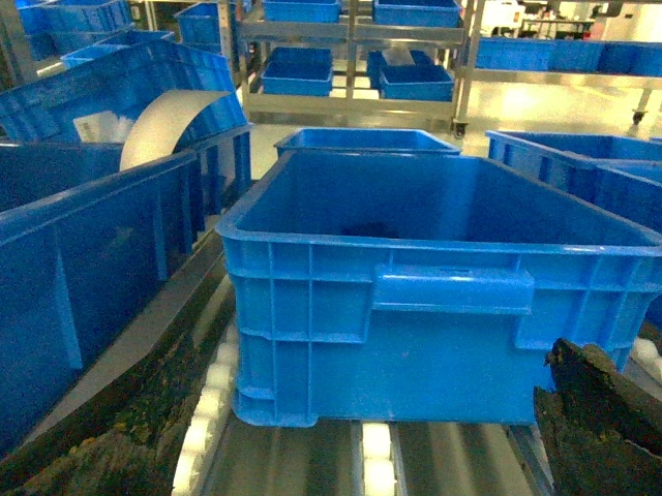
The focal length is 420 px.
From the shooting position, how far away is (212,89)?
0.851 meters

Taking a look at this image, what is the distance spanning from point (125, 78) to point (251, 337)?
0.539 m

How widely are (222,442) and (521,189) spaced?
0.427m

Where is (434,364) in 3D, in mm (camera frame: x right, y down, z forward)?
(69, 77, 306)

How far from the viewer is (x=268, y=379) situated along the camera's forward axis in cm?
31.3

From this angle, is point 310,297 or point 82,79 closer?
point 310,297

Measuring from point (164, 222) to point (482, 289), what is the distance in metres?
0.428

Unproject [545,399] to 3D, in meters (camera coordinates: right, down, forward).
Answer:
(0.048, 0.033, 0.097)

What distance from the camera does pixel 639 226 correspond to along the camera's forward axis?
317 mm

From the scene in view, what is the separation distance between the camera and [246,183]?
3.335 feet

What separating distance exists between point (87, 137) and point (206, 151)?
0.594 feet

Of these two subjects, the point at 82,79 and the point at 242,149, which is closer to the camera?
the point at 82,79

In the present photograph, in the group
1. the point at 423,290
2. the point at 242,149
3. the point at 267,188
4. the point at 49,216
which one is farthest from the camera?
the point at 242,149

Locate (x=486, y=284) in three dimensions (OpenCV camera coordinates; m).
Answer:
(0.091, 0.016, 0.261)

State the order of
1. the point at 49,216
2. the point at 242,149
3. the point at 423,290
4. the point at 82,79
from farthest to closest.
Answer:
1. the point at 242,149
2. the point at 82,79
3. the point at 49,216
4. the point at 423,290

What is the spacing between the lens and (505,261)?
0.880 feet

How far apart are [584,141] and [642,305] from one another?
3.039 feet

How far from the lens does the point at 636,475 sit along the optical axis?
0.224 feet

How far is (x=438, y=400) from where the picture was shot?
32.2 cm

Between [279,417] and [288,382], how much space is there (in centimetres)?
3.4

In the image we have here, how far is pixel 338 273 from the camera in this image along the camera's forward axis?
0.272 metres

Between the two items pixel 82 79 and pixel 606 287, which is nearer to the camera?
pixel 606 287

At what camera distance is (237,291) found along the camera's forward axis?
284 millimetres
